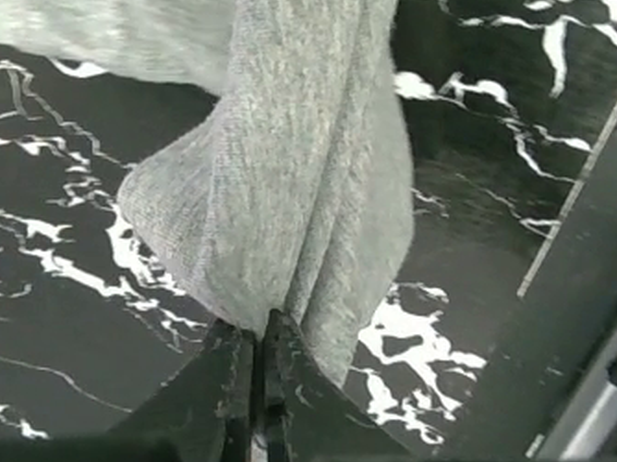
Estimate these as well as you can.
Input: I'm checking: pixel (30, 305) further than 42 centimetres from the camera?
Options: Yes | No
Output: No
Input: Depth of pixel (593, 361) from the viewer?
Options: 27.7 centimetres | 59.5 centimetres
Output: 27.7 centimetres
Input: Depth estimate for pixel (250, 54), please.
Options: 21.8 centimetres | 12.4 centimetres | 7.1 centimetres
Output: 12.4 centimetres
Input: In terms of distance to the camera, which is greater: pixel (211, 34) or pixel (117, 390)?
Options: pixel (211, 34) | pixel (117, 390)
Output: pixel (117, 390)
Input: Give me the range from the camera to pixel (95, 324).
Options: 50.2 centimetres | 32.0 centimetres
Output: 32.0 centimetres
